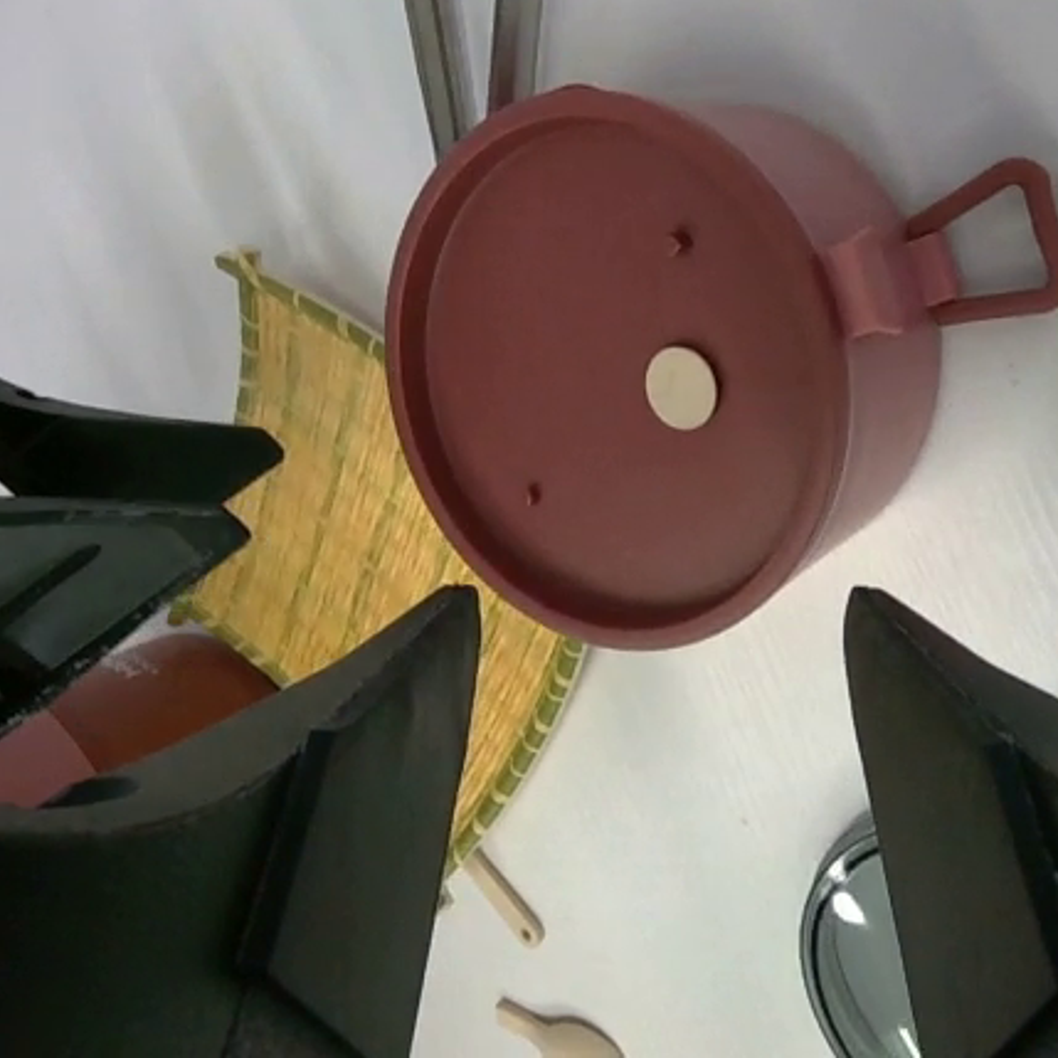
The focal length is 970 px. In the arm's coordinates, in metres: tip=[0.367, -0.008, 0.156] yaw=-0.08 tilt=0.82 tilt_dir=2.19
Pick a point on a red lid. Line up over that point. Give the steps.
Red lid: at (598, 233)
Spot straight below the gripper: (971, 422)
Offset right in the picture: about -0.078 m
Offset up in the picture: about 0.052 m
Picture right, in the arm's axes = (cos(yaw), sin(yaw)) = (cos(-0.08), sin(-0.08)) = (0.997, -0.080)
Picture up, in the arm's axes = (-sin(yaw), cos(yaw)) = (0.080, 0.997)
Move = offset right * picture right + offset up * picture up = -0.078 * (0.997, -0.080) + 0.052 * (0.080, 0.997) = (-0.074, 0.058) m
New position = tip + move = (0.367, -0.008) + (-0.074, 0.058) = (0.293, 0.050) m
Distance to move = sqrt((-0.074)^2 + 0.058^2) = 0.094 m
Lined up before moving (within 0.02 m)? 0.094 >= 0.02, so no
